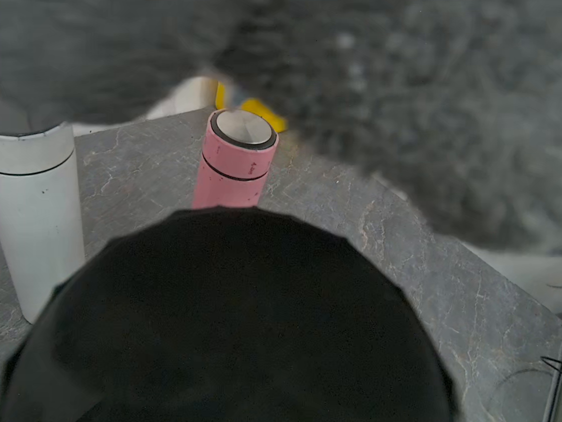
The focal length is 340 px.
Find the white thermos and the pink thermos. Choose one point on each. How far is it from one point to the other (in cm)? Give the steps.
White thermos: pixel (30, 211), depth ≈ 24.1 cm
Pink thermos: pixel (233, 169), depth ≈ 26.5 cm
Offset in the image plane ≈ 14.9 cm
Depth offset = 26.5 - 24.1 = 2.4 cm
Distance = √(offset in the image plane² + depth offset²) = √(14.9² + 2.4²) = 15.1 cm
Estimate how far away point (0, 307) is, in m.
0.35
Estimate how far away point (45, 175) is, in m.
0.23
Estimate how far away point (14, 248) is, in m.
0.27
